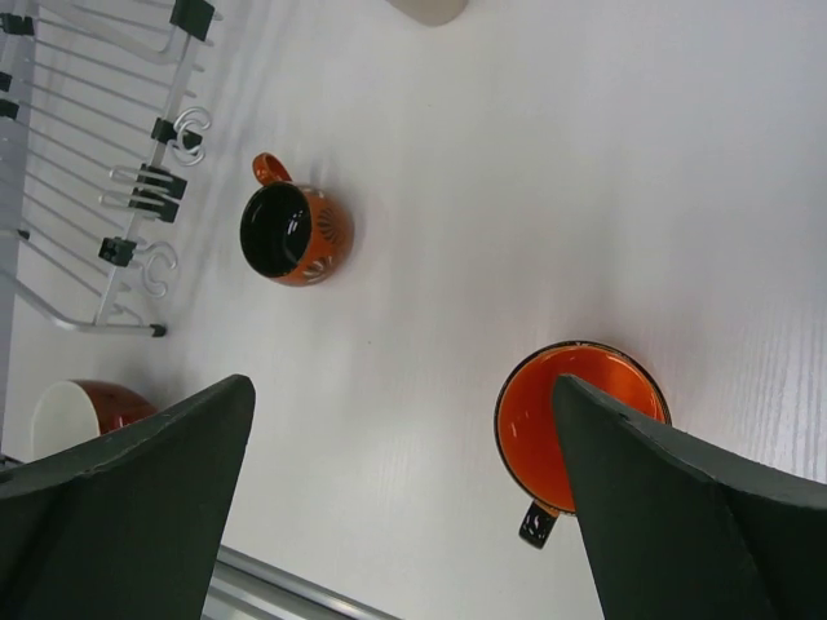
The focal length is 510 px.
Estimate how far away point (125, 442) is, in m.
0.09
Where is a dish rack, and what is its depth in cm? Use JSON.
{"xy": [96, 110], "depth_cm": 57.5}
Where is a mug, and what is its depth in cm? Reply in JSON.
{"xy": [297, 233], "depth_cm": 42.6}
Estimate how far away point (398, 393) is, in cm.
39.7
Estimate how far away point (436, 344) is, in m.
0.38
